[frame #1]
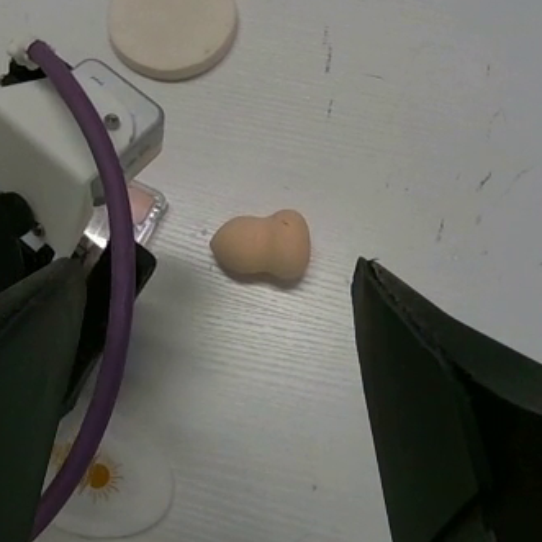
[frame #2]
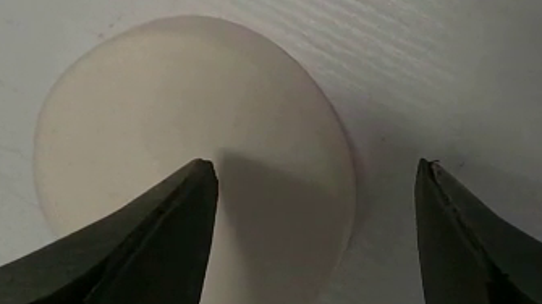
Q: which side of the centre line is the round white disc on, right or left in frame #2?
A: left
